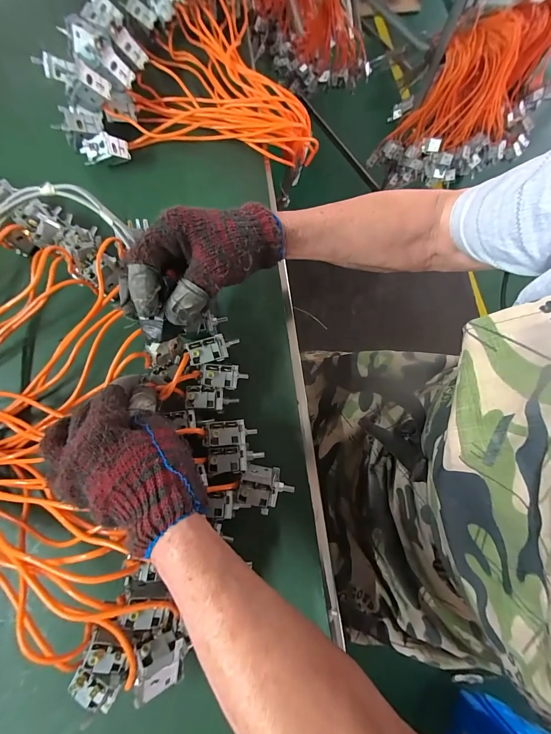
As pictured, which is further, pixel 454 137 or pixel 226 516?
pixel 454 137

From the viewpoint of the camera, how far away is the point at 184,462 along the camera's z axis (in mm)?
252

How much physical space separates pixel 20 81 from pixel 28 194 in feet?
1.43

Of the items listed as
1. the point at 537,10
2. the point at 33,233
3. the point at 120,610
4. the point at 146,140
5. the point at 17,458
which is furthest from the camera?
the point at 537,10

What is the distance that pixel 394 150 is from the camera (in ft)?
3.20

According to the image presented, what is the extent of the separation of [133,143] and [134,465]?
0.46 m

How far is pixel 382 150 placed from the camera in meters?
0.99

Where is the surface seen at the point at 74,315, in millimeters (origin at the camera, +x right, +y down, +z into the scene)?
(-252, -64, 394)

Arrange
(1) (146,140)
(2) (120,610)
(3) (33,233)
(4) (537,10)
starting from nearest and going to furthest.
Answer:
(2) (120,610) → (3) (33,233) → (1) (146,140) → (4) (537,10)

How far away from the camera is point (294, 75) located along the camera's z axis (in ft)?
3.44

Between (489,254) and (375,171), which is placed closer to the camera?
(489,254)

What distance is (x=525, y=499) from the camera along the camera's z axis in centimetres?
18.7

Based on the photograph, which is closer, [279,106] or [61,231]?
[61,231]

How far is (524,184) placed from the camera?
0.766ft

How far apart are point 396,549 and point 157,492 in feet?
0.93

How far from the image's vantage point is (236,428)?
31.3 centimetres

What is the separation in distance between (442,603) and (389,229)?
1.266 feet

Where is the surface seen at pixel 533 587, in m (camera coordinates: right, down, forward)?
(0.143, 0.122, 0.174)

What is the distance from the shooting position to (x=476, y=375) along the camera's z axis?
0.654 feet

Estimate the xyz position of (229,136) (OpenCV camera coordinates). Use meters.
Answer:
(-0.067, -0.337, 0.458)

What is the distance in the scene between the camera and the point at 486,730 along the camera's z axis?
0.78 meters

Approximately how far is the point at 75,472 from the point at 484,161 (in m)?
1.23
